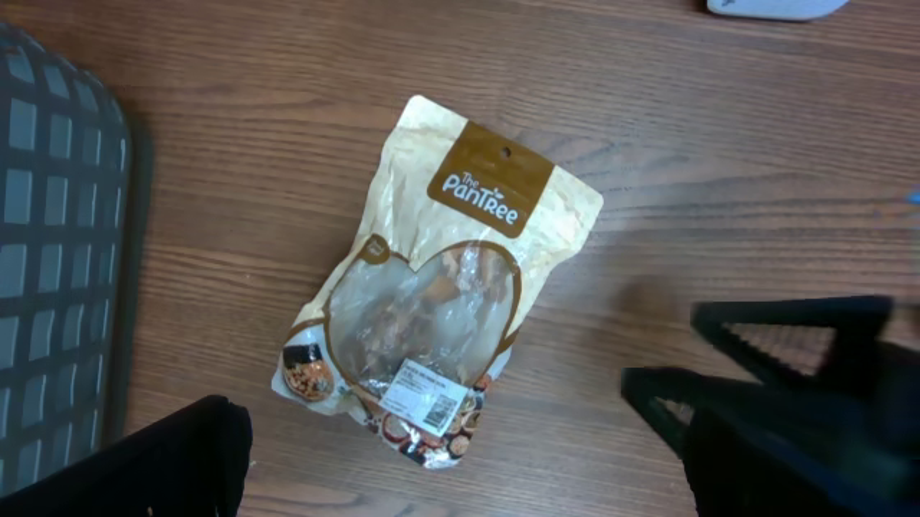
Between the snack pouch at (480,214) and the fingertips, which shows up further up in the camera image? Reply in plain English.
In the camera image, the snack pouch at (480,214) appears further up.
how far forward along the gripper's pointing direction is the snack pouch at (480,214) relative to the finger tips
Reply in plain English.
21.8 centimeters.
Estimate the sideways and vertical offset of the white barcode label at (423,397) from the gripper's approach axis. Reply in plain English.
The alignment correction needed for the white barcode label at (423,397) in the gripper's own frame is 2.5 centimeters to the left and 14.5 centimeters down.
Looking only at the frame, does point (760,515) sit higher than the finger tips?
No.
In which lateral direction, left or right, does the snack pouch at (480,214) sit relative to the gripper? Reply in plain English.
For the snack pouch at (480,214), it's right.
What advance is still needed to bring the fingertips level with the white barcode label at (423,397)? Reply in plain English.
The white barcode label at (423,397) is 16.6 centimeters ahead.
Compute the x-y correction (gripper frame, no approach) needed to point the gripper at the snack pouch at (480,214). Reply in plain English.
In the gripper's frame, pointing the fingers straight at the snack pouch at (480,214) calls for a shift of 1.3 centimeters to the right and 3.6 centimeters down.
